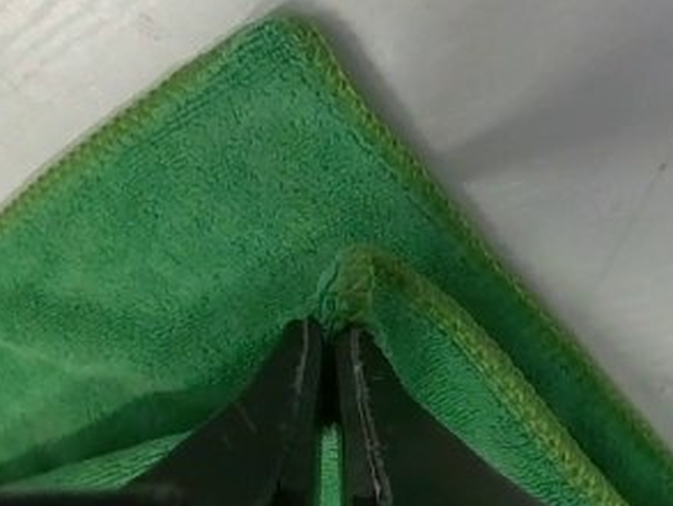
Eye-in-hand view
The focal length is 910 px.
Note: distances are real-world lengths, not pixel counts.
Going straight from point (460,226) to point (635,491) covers 7 centimeters.
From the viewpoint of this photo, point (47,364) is 23 centimeters away.
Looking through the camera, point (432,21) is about 15 centimeters away.
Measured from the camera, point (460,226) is 17 centimeters away.
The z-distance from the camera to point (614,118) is 15 centimeters.
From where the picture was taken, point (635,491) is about 19 centimeters away.
